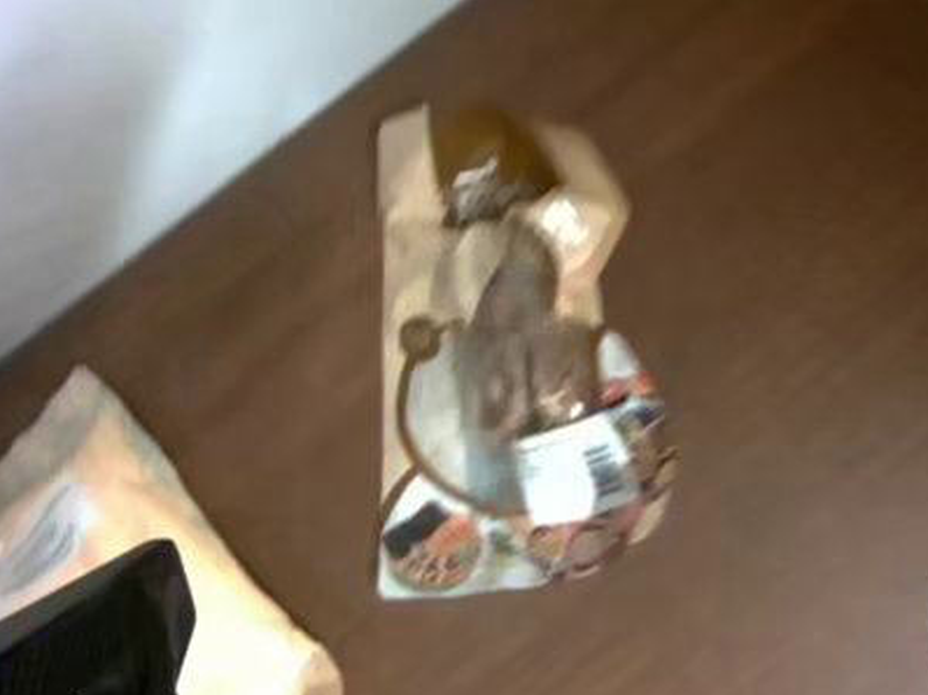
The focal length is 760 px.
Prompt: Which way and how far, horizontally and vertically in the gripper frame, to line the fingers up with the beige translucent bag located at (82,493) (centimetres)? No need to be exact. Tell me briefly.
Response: Move 24 cm to the left and 16 cm down.

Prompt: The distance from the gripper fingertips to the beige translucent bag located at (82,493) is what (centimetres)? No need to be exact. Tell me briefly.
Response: 36 cm in a straight line.

